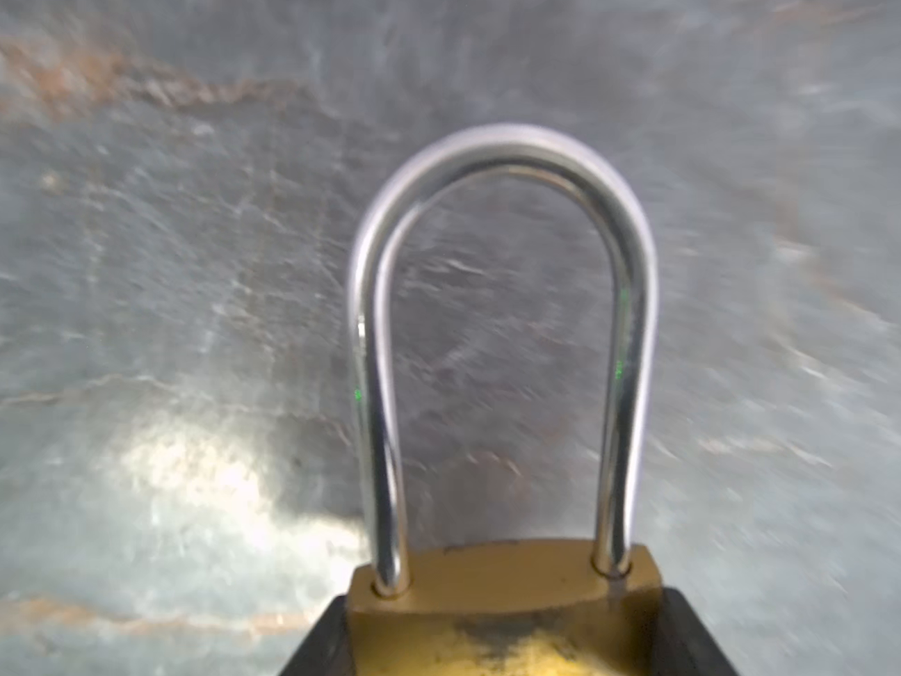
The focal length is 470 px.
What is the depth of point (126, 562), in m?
0.100
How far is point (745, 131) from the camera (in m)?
0.111
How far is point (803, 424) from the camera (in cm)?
14.4
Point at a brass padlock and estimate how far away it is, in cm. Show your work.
Position in the image: (502, 636)
Endpoints: (359, 452), (639, 452)
Size in the image = 639 - 359 = 280 px
Physical size ≈ 4.9 cm
Distance from the camera = focal length * physical size / size in the image = 470 * 4.9 / 280 = 8.2 cm
